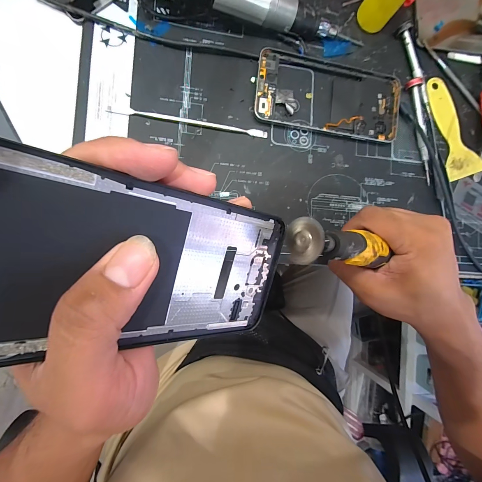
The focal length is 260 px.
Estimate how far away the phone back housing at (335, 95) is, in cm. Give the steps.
Opposite edges: (255, 83), (398, 109)
True span ≈ 15.9 cm
Span in pixels = √((398 − 255)² + (109 − 83)²) = 145 px
Distance = focal length × true span ÷ span in pixels = 260 × 15.9 ÷ 145 = 28.5 cm
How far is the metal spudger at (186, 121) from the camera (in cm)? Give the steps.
Opposite edges: (106, 109), (268, 135)
True span ≈ 16.7 cm
Span in pixels = √((268 − 106)² + (135 − 109)²) = 164 px
Distance = focal length × true span ÷ span in pixels = 260 × 16.7 ÷ 164 = 26.5 cm
